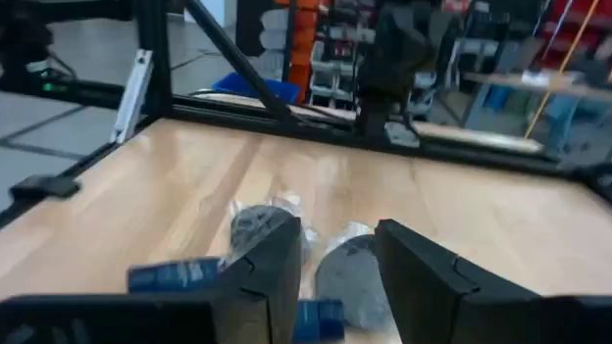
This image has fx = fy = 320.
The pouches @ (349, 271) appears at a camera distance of eleven inches.
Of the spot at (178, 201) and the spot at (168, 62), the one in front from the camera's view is the spot at (178, 201).
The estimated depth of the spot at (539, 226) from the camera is sixteen inches.
